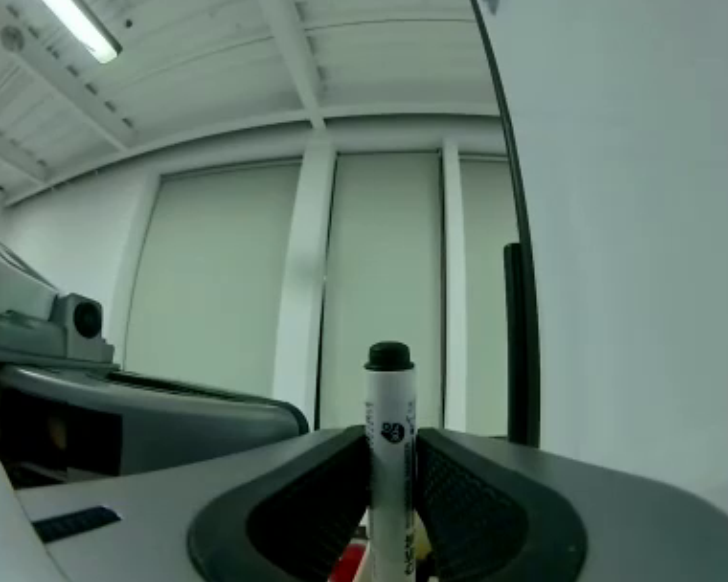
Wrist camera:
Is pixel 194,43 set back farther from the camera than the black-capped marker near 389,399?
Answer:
Yes
